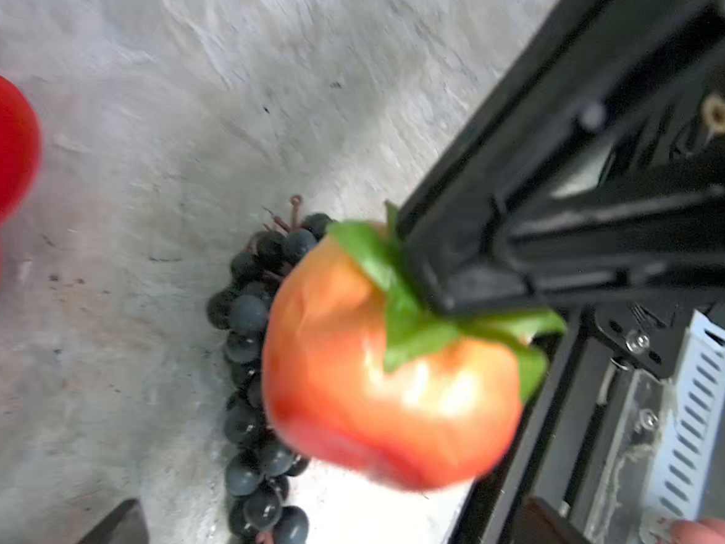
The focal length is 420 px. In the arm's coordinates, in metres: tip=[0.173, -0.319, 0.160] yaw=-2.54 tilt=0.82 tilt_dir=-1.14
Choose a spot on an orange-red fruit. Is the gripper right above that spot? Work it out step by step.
Orange-red fruit: pixel (419, 425)
Where the gripper would land: (285, 476)
Gap right in the image ≈ 0.012 m
Gap up in the image ≈ 0.017 m
Image right, in the arm's axes = (cos(yaw), sin(yaw)) = (cos(-2.54), sin(-2.54)) = (-0.824, -0.566)
Image up, in the arm's axes = (-sin(yaw), cos(yaw)) = (0.566, -0.824)
Move = gap right × image right + gap up × image up = 0.012 × (-0.824, -0.566) + 0.017 × (0.566, -0.824) = (0.000, -0.021) m
Goal = tip + move = (0.173, -0.319) + (0.000, -0.021) = (0.173, -0.340) m
Length of the move = √(0.000² + (-0.021)²) = 0.021 m
Lined up (within 0.02 m)? 0.021 ≥ 0.02, so no
